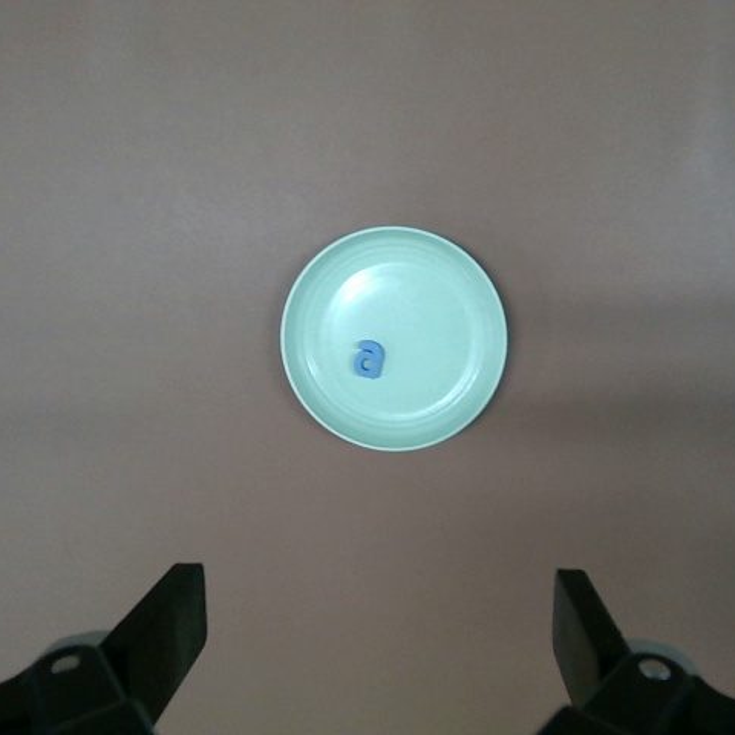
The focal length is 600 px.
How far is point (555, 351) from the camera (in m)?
0.552
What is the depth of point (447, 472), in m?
0.574
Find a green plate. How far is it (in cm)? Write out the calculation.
Location: (394, 340)
Opposite edges: (282, 339), (506, 339)
Apparent size = 506 - 282 = 224 px
Actual size ≈ 19.9 cm
Distance from the camera = focal length · actual size / apparent size = 600 · 19.9 / 224 = 53.3 cm
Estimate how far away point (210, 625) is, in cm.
60.8
